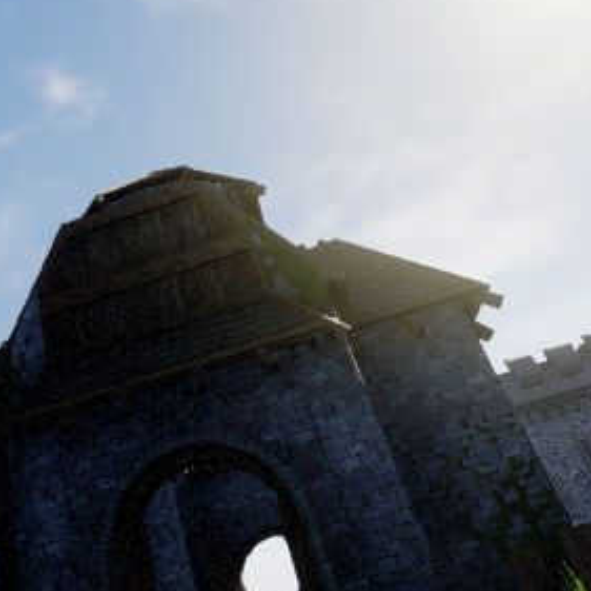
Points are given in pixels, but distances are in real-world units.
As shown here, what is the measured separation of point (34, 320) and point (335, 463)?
630 cm

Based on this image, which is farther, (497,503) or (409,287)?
(409,287)

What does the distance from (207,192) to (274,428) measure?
4.99 metres

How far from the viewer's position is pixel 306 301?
12.5 meters

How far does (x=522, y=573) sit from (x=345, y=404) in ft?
11.0

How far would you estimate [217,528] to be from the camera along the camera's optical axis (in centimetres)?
2207

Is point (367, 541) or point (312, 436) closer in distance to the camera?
point (367, 541)

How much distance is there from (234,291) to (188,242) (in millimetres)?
1468

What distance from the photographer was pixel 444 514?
13790mm

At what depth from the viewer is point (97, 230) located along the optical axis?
44.6 ft

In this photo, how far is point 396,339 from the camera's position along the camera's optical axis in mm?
15271

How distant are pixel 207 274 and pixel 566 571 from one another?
8.17 m

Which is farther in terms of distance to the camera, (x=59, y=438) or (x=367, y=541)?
(x=59, y=438)

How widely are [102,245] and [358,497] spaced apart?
6.83 m

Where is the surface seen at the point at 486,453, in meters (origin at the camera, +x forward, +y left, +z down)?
(14.20, -3.49, 3.00)

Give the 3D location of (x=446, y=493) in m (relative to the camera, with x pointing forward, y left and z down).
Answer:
(13.94, -2.70, 3.74)

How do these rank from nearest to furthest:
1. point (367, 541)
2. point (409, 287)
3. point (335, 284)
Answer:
point (367, 541) < point (335, 284) < point (409, 287)

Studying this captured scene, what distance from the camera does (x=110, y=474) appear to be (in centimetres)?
1145

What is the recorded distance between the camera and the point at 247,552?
71.5ft

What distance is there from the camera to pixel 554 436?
4623cm

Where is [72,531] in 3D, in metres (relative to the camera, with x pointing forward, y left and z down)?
(11.09, 3.80, 3.99)

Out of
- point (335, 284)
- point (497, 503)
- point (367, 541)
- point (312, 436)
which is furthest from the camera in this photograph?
point (497, 503)

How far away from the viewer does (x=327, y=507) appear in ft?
36.2
